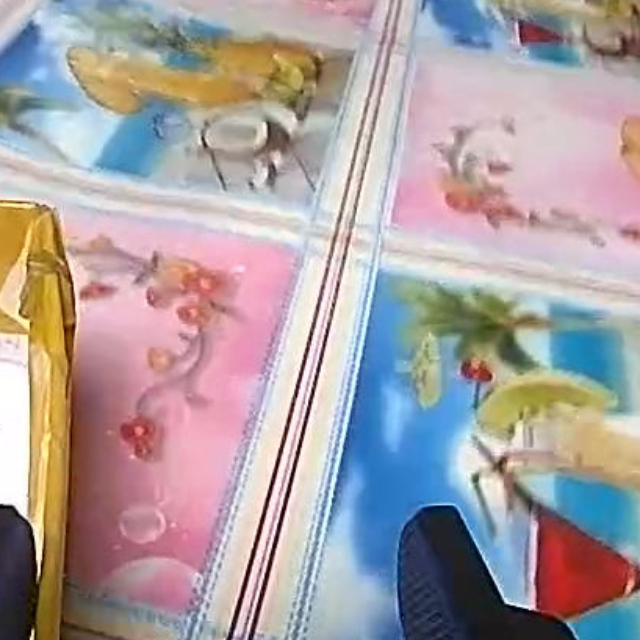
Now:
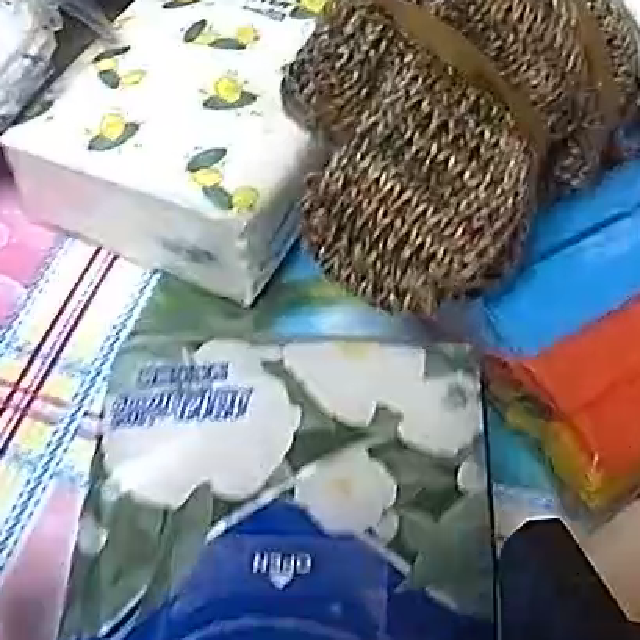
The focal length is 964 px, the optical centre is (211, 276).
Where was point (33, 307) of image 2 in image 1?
out of view
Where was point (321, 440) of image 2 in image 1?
out of view
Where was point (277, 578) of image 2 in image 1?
out of view
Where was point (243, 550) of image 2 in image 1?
out of view
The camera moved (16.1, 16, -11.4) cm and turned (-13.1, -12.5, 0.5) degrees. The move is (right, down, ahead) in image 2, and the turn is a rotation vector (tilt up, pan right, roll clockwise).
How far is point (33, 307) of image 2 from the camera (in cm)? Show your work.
Match in image 1: out of view, so can't triangulate
Depth ≈ 18.0 cm
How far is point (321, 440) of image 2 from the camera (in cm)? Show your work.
Match in image 1: out of view, so can't triangulate
Depth ≈ 12.6 cm
